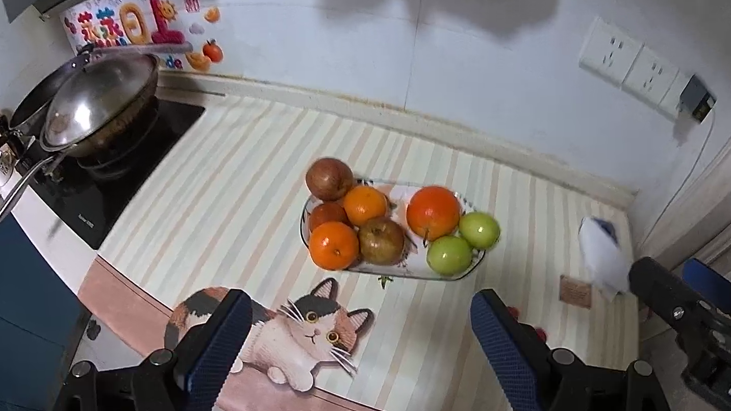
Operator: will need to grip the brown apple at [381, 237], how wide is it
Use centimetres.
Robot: 6.0
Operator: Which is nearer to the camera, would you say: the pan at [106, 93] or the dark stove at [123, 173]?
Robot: pan
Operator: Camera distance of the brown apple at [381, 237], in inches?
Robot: 15.6
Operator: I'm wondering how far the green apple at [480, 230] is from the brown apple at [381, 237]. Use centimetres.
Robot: 13.5
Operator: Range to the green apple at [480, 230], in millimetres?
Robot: 398
